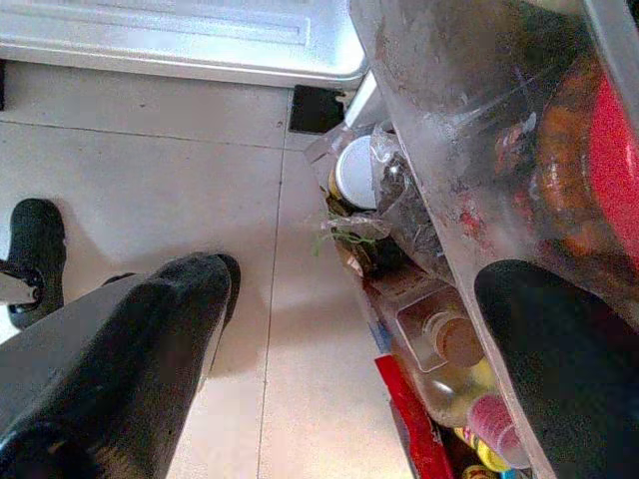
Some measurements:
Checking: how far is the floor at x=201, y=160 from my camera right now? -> 606 millimeters.
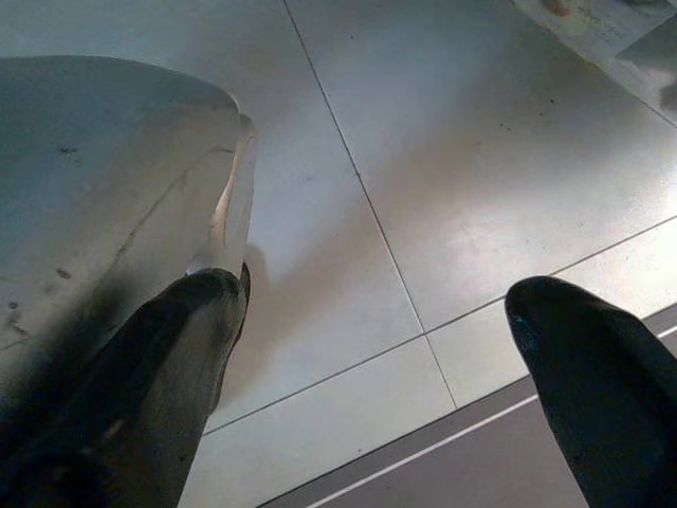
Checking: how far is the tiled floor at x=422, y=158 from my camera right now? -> 510 millimeters.
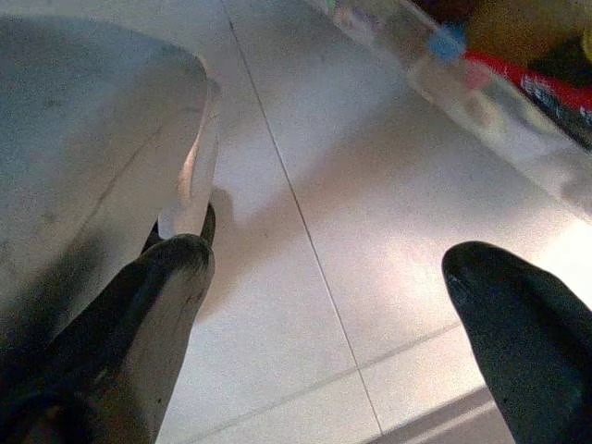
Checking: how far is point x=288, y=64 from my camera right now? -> 522 millimeters.
